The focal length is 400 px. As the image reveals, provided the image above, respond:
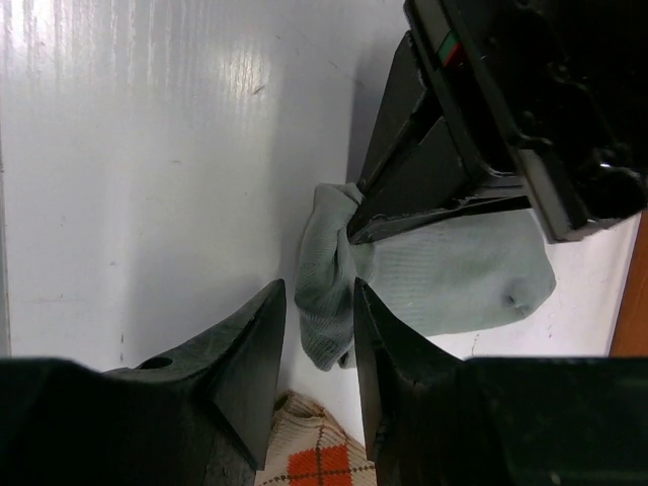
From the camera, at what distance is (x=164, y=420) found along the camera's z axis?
5.2cm

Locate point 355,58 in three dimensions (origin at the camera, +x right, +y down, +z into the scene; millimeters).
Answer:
(9, -72, 157)

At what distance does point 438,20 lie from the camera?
9.6 cm

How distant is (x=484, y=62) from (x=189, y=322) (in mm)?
133

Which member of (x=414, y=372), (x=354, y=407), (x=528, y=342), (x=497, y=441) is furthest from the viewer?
(x=528, y=342)

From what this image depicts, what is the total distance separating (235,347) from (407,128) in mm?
74

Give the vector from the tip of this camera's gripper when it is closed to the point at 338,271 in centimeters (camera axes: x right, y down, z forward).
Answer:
(0.8, -0.6, 0.6)

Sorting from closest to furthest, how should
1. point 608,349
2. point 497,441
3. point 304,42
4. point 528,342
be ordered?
point 497,441 < point 304,42 < point 528,342 < point 608,349

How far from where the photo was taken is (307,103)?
154 millimetres

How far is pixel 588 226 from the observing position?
2.84 inches

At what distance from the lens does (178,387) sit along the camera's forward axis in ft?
0.177

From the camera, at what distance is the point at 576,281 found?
257 mm

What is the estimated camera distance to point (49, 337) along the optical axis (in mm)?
136

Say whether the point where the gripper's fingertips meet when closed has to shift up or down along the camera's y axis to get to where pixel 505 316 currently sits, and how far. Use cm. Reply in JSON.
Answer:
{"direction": "down", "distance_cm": 2.0}

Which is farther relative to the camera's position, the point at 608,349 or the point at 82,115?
the point at 608,349

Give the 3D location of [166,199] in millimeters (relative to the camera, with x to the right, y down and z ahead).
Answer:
(-59, -15, 141)

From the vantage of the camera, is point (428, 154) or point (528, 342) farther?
point (528, 342)

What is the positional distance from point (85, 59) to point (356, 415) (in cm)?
19.0

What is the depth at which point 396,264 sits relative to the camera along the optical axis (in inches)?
7.02

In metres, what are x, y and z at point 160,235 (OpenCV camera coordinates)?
(-0.062, -0.002, 0.143)

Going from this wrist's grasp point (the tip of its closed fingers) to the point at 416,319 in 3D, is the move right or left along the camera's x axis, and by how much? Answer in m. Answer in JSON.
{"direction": "right", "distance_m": 0.046}

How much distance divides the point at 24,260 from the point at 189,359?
8.9 centimetres

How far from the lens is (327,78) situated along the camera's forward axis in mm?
154

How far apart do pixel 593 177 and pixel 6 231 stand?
159 mm

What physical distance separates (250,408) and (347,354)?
0.086 meters

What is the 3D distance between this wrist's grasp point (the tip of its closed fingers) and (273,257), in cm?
2.6

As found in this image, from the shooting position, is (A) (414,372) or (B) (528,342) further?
(B) (528,342)
